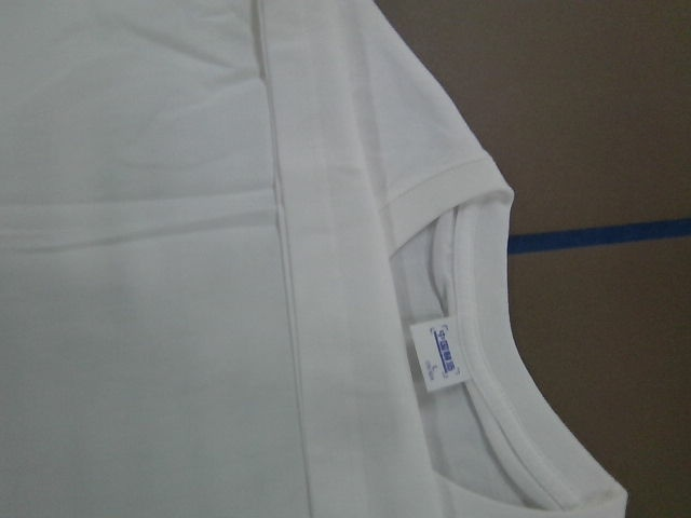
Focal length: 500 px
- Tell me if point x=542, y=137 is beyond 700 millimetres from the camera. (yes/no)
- No.
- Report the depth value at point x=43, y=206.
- 23 centimetres.
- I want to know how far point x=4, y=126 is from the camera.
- 24 centimetres.
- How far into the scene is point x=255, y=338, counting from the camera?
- 22 centimetres.
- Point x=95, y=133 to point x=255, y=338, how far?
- 13 centimetres.
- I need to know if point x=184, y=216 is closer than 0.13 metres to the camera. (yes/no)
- No.
